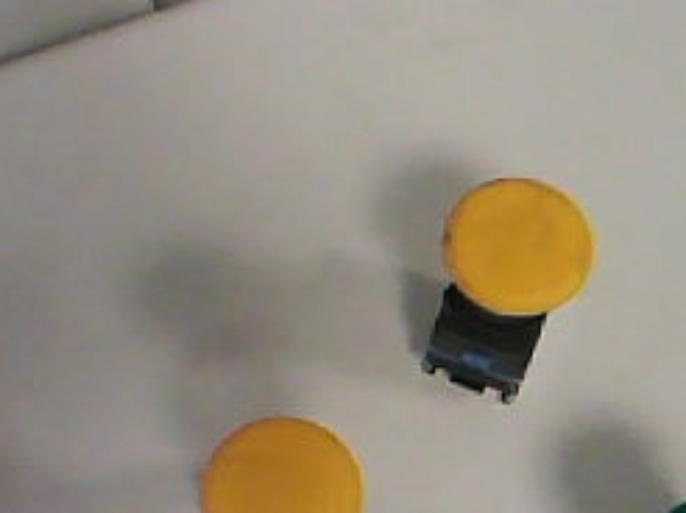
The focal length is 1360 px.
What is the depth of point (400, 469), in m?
0.412
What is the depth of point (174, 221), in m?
0.437
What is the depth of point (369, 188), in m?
0.443
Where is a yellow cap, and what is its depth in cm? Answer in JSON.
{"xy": [517, 232], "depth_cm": 35.6}
